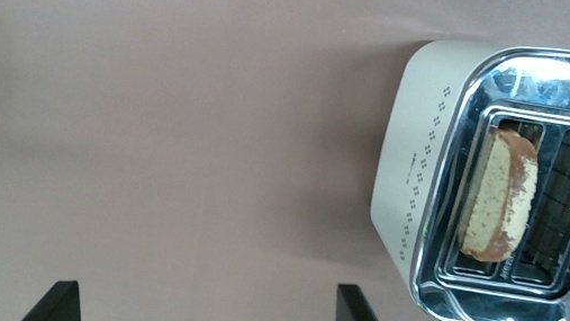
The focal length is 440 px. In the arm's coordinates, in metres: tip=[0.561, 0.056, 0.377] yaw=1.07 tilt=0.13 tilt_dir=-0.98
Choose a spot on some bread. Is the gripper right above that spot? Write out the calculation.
Bread: at (501, 189)
Going straight down, the gripper lands at: (246, 113)
Error right in the image ≈ 0.201 m
Error up in the image ≈ -0.022 m
Image right, in the arm's axes = (cos(yaw), sin(yaw)) = (cos(1.07), sin(1.07)) = (0.480, 0.877)
Image up, in the arm's axes = (-sin(yaw), cos(yaw)) = (-0.877, 0.480)
Move = error right × image right + error up × image up = 0.201 × (0.480, 0.877) + (-0.022) × (-0.877, 0.480) = (0.116, 0.166) m
Target = tip + move = (0.561, 0.056) + (0.116, 0.166) = (0.677, 0.222) m
Distance to move = √(0.116² + 0.166²) = 0.203 m
Lined up (within 0.02 m)? 0.203 ≥ 0.02, so no
